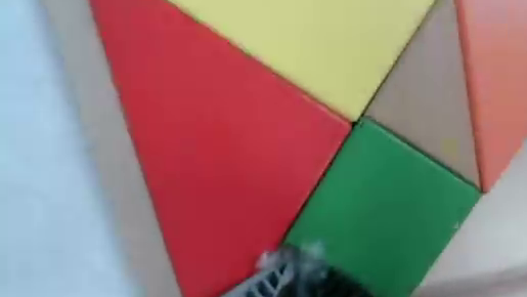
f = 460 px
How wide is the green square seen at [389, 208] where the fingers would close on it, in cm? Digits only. 3.4
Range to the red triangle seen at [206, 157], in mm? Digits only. 102
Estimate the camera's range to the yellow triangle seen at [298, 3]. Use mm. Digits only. 96
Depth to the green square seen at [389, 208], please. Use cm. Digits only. 10.7
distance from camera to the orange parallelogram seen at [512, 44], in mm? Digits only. 101
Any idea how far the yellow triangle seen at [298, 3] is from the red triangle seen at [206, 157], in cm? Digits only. 3.8
